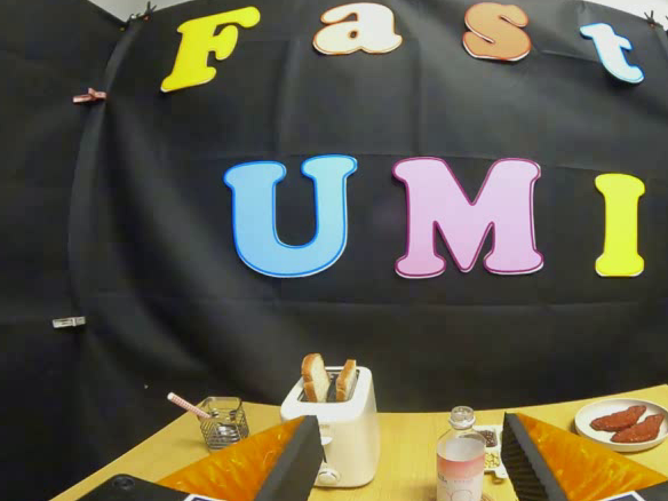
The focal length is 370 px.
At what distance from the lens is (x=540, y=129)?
0.782 m

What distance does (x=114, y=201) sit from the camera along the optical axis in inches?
34.03

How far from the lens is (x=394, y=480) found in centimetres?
45.1

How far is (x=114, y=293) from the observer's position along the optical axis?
2.813 feet

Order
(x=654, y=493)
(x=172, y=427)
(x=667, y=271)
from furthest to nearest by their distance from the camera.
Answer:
(x=667, y=271)
(x=172, y=427)
(x=654, y=493)

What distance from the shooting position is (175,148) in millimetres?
856

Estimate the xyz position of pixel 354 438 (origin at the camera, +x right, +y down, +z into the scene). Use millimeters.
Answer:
(14, 283, 438)

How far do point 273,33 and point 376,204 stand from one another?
623 mm

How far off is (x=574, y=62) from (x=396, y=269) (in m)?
0.855

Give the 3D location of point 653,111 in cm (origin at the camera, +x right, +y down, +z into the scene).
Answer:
(91.9, -51.5, 74.5)

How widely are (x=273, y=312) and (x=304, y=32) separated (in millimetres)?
817

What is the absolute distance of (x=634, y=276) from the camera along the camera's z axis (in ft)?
2.446

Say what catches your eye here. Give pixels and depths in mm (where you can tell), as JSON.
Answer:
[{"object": "white toaster", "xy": [344, 429], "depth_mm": 436}, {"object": "small tray", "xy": [494, 450]}, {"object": "glass", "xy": [223, 422]}]

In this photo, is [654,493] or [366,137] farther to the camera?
[366,137]

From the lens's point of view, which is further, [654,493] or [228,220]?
[228,220]

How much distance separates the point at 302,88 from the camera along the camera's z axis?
83.5 centimetres

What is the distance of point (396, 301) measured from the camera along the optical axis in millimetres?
796

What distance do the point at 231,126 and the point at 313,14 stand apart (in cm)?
43.4
